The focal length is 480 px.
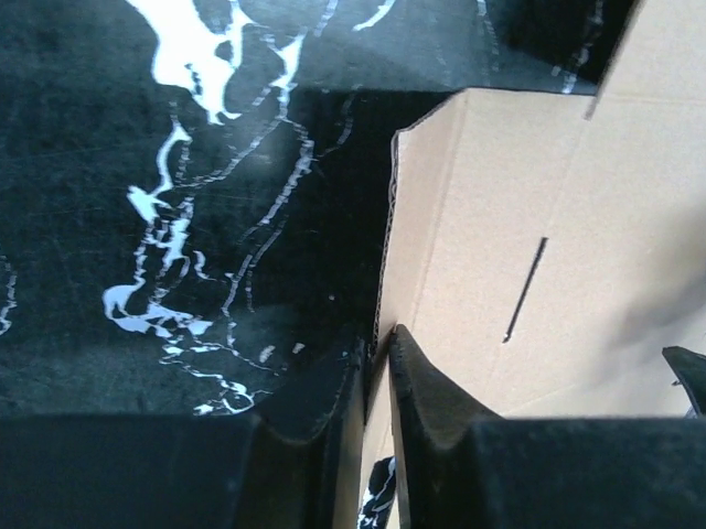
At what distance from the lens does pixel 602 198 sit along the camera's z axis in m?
0.207

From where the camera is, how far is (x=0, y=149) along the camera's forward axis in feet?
0.333

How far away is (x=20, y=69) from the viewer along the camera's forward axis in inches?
3.79

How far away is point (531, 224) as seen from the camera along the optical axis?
193 millimetres

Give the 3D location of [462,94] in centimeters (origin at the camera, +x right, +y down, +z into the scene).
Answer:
(3.4, -5.3, 14.5)

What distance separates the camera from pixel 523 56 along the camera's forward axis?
0.148 metres

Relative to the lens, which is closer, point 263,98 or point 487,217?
point 263,98

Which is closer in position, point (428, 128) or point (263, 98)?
point (263, 98)

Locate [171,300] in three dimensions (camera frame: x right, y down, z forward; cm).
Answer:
(-5.1, 1.0, 13.8)

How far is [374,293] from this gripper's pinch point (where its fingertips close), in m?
0.027

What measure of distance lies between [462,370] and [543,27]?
152mm

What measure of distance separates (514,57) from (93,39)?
0.377ft

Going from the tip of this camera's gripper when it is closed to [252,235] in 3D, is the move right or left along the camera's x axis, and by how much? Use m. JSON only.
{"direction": "left", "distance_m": 0.036}

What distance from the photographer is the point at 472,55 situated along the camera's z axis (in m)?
0.140

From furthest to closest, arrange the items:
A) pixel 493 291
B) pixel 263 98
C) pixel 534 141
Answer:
1. pixel 493 291
2. pixel 534 141
3. pixel 263 98

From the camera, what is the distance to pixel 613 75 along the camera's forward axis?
17.0 centimetres

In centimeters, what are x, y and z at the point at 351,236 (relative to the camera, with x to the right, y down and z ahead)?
(0.0, -0.9, 15.5)

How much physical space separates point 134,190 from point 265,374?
3.17 inches

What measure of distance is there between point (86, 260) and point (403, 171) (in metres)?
0.091

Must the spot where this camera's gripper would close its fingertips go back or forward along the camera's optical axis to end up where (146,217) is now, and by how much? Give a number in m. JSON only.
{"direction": "back", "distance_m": 0.027}

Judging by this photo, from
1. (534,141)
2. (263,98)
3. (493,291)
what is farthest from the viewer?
(493,291)

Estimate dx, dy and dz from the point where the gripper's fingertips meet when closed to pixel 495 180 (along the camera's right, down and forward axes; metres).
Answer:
(0.045, -0.050, 0.022)

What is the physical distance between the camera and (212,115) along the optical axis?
0.382ft

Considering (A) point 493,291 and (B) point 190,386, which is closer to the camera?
(B) point 190,386

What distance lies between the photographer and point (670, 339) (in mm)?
342

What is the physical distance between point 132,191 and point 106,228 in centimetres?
1.2

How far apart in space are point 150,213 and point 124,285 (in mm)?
22
